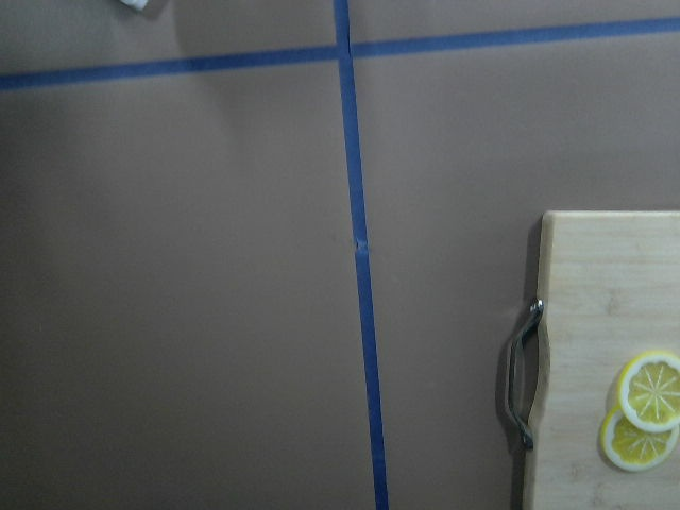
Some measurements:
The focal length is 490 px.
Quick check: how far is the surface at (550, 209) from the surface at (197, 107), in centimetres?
Straight line: 25.8cm.
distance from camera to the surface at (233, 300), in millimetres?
Its depth is about 358mm.
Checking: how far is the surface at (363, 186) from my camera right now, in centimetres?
Roughly 34.8cm from the viewpoint.
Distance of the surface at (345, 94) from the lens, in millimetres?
Depth: 338mm.
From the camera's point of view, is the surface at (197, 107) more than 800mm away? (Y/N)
N
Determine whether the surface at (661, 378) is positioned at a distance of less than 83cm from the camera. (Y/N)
Y
